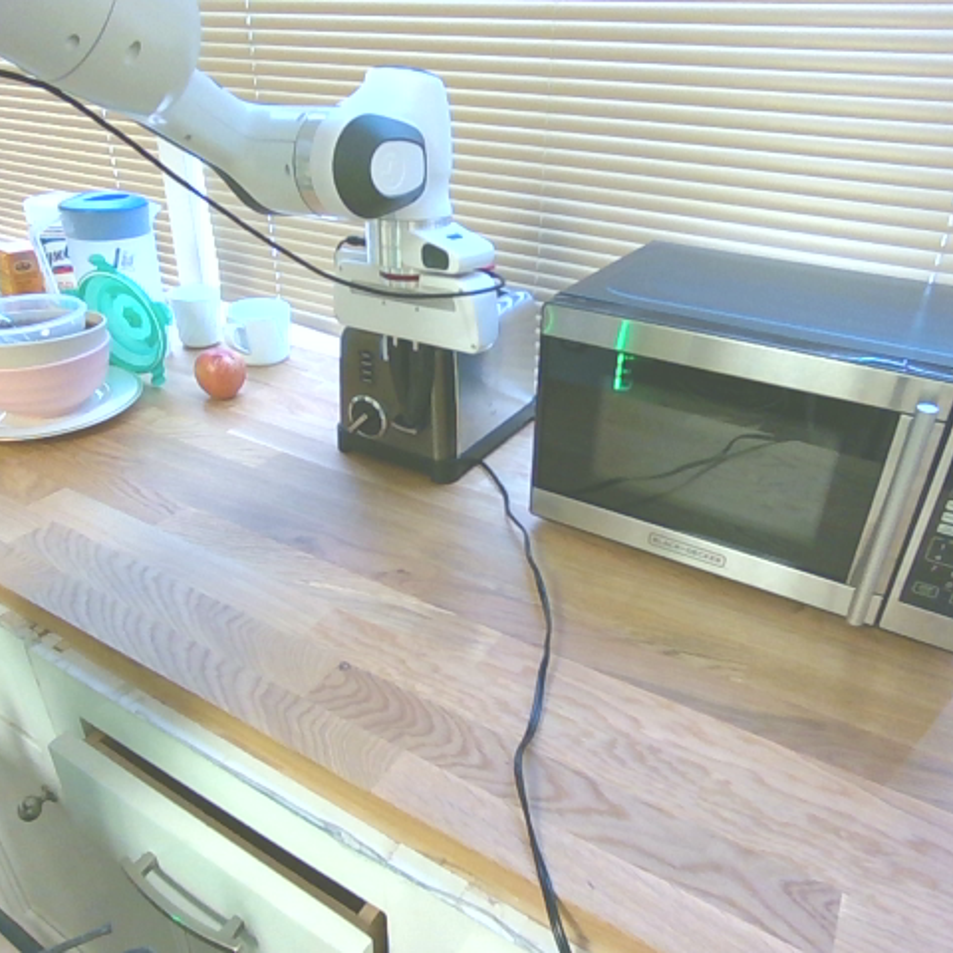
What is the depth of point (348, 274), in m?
0.837
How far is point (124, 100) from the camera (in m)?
0.500
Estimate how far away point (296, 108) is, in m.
0.680
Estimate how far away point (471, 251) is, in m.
0.735
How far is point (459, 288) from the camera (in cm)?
74.7
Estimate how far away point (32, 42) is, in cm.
44.8
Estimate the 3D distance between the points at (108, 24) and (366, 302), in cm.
40.5
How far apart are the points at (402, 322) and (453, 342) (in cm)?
6.7
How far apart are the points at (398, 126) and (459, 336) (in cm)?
20.0
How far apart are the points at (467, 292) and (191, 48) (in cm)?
31.5
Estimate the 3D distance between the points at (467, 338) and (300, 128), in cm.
23.7
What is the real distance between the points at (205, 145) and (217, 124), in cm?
2.1
